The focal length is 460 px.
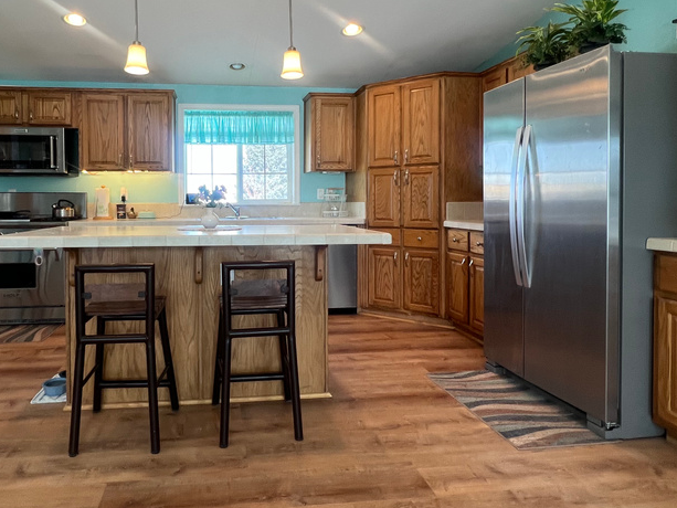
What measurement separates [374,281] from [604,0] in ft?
9.62

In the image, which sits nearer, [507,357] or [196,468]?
[196,468]

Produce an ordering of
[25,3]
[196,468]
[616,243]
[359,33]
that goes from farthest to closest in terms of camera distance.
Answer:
[359,33] > [25,3] > [616,243] > [196,468]

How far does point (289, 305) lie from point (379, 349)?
5.40 feet

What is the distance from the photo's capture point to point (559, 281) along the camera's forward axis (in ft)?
8.36

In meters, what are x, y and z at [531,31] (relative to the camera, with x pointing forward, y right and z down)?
(2.61, 1.04, -1.24)

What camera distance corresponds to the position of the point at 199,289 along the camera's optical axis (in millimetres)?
2433

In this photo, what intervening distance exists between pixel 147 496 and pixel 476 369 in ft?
7.28

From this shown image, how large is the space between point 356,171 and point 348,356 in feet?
7.31

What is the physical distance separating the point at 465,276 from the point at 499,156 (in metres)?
1.37

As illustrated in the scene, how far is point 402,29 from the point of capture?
3803 millimetres

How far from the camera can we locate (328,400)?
264cm

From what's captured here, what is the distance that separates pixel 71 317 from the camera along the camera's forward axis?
228cm

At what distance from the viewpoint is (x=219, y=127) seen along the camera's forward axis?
4764 mm

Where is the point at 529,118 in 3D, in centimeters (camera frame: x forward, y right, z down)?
(262, 101, -76)

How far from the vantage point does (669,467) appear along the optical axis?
2.22 metres

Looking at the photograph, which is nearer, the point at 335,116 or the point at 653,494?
the point at 653,494

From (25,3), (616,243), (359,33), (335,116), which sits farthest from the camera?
(335,116)

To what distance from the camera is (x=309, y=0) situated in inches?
129

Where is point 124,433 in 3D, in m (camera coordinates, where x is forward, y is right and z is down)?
(2.14, -1.04, 0.85)

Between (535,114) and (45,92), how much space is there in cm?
427

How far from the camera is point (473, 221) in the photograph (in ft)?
13.2

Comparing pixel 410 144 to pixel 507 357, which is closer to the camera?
pixel 507 357
